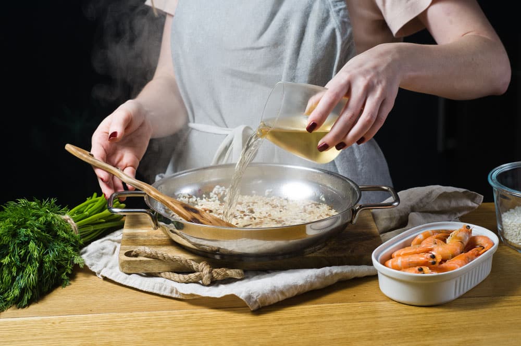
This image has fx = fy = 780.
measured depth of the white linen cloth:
99 centimeters
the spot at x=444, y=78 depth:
120 centimeters
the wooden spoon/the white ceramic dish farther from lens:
the wooden spoon
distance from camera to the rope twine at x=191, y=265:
103 centimeters
